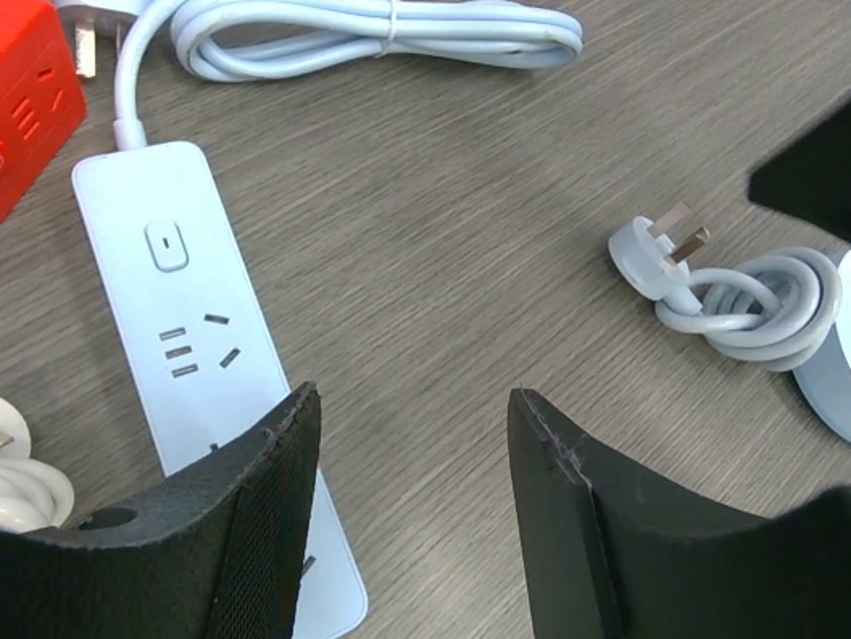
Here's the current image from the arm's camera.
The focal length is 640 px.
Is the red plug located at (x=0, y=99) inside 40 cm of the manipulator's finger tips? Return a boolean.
True
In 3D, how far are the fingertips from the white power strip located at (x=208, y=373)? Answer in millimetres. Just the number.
85
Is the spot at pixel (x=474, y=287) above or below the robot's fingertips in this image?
Above
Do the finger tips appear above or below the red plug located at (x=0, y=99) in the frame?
Below
